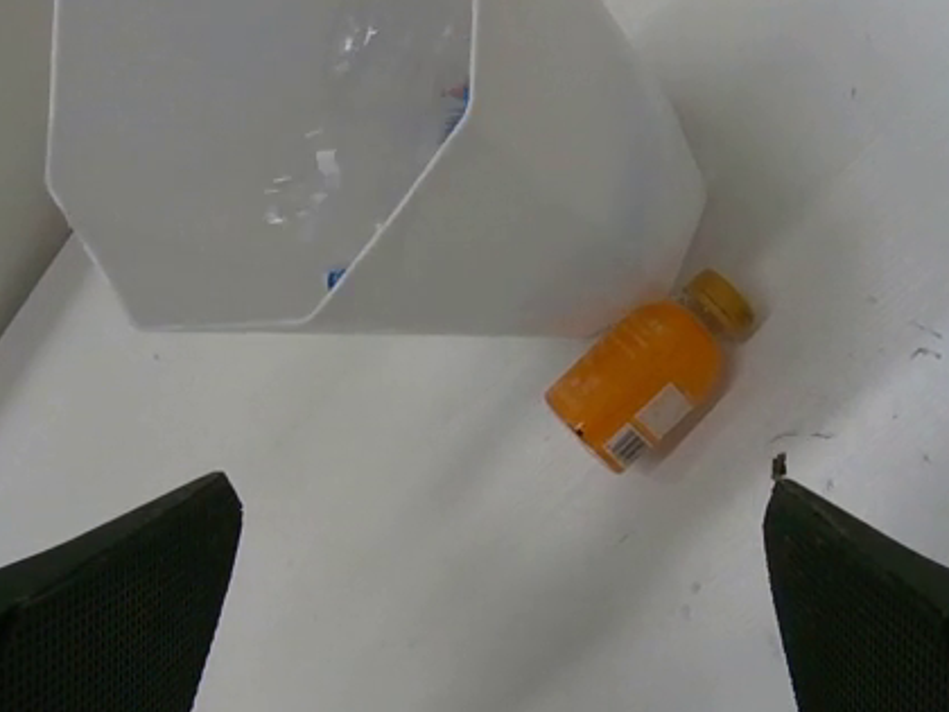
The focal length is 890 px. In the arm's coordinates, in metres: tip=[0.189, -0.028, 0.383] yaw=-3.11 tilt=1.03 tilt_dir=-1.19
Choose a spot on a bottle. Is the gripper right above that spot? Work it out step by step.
Bottle: pixel (658, 362)
Spot straight below the gripper: (859, 465)
Offset right in the image ≈ -0.093 m
Offset up in the image ≈ 0.053 m
Image right, in the arm's axes = (cos(yaw), sin(yaw)) = (cos(-3.11), sin(-3.11)) = (-1.000, -0.032)
Image up, in the arm's axes = (-sin(yaw), cos(yaw)) = (0.032, -1.000)
Move = offset right * image right + offset up * image up = -0.093 * (-1.000, -0.032) + 0.053 * (0.032, -1.000) = (0.095, -0.050) m
Goal = tip + move = (0.189, -0.028) + (0.095, -0.050) = (0.284, -0.078) m
Length of the move = sqrt(0.095^2 + (-0.050)^2) = 0.107 m
Lined up (within 0.02 m)? 0.107 >= 0.02, so no
